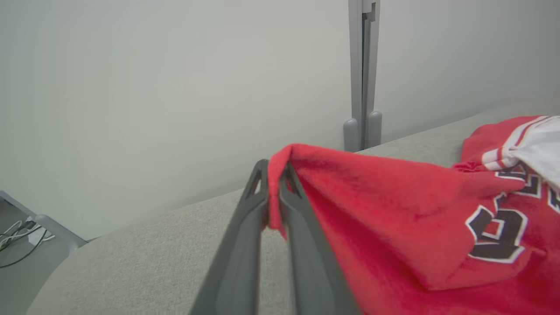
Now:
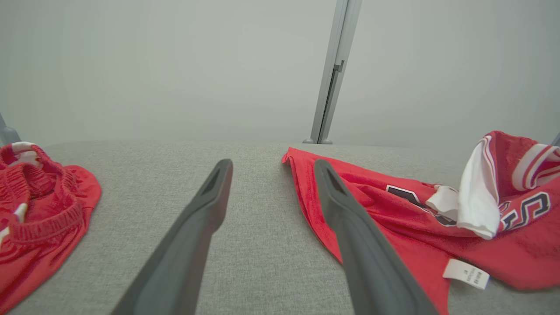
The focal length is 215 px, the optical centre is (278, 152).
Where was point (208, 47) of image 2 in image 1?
[191, 61]
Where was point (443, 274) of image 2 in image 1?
out of view
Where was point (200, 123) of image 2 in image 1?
[221, 147]
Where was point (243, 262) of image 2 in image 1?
out of view
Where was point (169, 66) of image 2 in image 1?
[159, 101]
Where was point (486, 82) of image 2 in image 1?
out of view
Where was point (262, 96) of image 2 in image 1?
[280, 92]
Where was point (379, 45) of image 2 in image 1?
out of view
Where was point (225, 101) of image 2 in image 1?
[238, 115]
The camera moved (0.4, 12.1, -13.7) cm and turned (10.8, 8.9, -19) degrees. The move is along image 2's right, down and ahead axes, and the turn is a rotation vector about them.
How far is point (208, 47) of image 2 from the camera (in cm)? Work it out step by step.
Same point in image 1: (191, 61)
Lens distortion: small
With the camera's turn undone = (191, 61) rotated by (-10.8, -8.9, 19) degrees = (187, 73)
Parallax in y = 73 - 47 = 26 px
Pixels from centre = 73 - 152 = -79 px
Depth = (focal length · move down - pixels from centre · move ahead) / parallax = (215 · 12.1 - (-79) · (-13.7)) / 26 = (2601.5 - 1082.3) / 26 = 1519.2 / 26 = 58.4 cm
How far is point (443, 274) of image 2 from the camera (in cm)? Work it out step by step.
Same point in image 1: out of view, so can't triangulate
Estimated depth ≈ 19.1 cm
